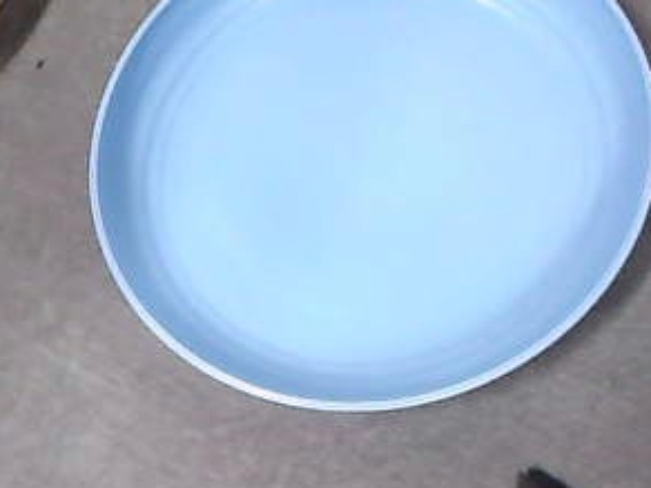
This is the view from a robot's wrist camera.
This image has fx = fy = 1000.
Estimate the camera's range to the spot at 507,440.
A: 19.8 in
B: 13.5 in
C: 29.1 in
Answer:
B: 13.5 in
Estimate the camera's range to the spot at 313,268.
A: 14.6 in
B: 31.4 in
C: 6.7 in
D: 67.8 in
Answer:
A: 14.6 in
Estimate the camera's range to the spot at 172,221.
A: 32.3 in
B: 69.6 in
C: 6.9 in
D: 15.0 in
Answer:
D: 15.0 in
